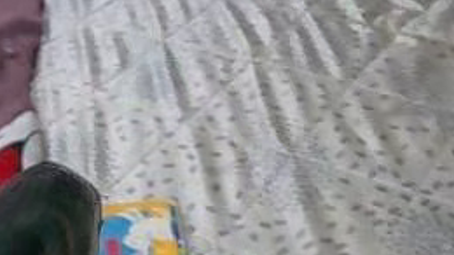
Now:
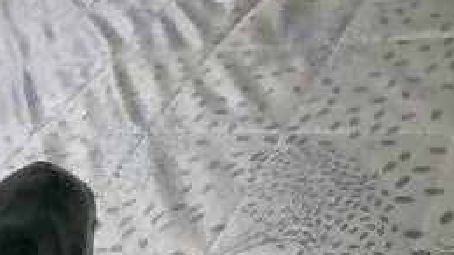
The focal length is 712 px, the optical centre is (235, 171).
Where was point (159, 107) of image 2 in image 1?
[303, 131]
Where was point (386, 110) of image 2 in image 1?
out of view
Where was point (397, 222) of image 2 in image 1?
out of view
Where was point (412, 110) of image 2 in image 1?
out of view
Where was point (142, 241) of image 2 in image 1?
out of view
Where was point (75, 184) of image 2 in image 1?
on the gripper
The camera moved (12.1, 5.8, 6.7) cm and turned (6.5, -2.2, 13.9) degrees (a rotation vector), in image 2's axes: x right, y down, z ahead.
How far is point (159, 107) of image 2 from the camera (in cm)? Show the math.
In image 1: (303, 131)
Lens distortion: small
Without the rotation = (303, 131) rotated by (-6.5, 2.2, -13.9) degrees = (328, 193)
Parallax in x = 328 − 159 = 169 px
Pixels from centre = 328 − 235 = 93 px
Depth = (focal length × move right − pixels from centre × move ahead) ÷ parallax = (712 × 12.1 − 93 × 6.7) ÷ 169 = (8615.2 − 623.1) ÷ 169 = 7992.1 ÷ 169 = 47.3 cm
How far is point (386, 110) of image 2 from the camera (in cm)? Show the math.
In image 1: out of view, so can't triangulate
Depth ≈ 39.2 cm
